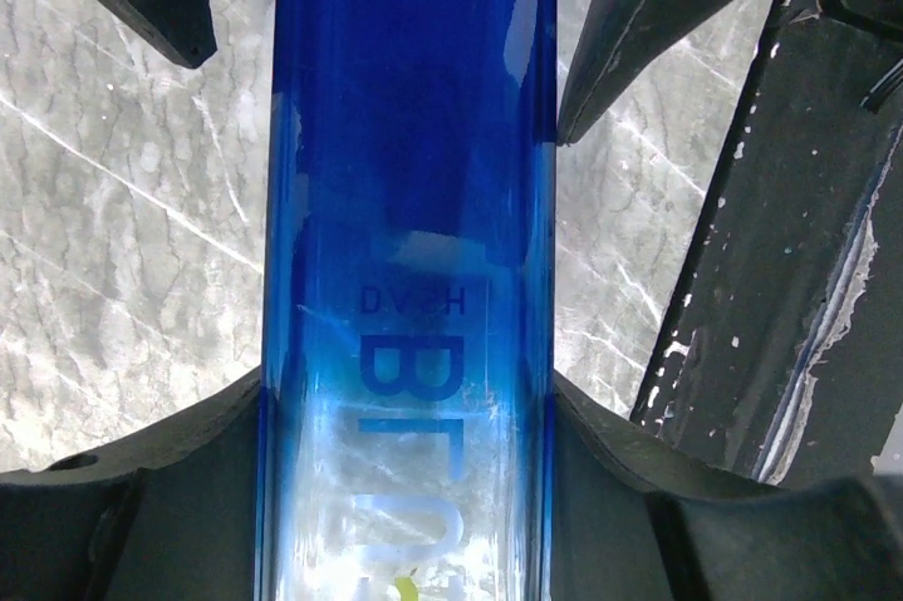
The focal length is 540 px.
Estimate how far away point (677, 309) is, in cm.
22.3
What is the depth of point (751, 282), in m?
0.223
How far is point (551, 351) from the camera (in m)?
0.108
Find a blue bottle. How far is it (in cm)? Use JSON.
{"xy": [410, 279], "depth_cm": 10.1}
